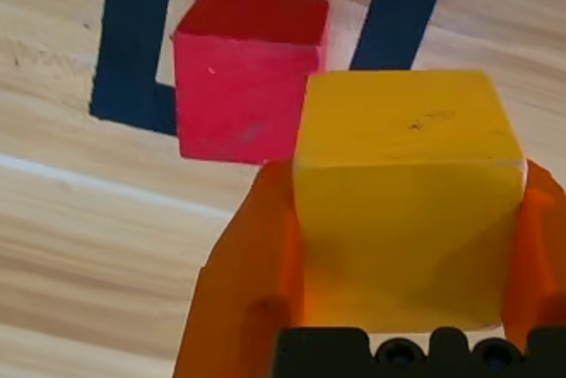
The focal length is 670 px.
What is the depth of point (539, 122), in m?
0.237
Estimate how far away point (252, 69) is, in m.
0.183
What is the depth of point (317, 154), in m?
0.119
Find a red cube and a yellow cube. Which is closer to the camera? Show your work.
Red cube: at (248, 45), depth ≈ 17.9 cm
Yellow cube: at (409, 163), depth ≈ 11.7 cm
Compare the depths: 11.7 < 17.9
Closer: yellow cube
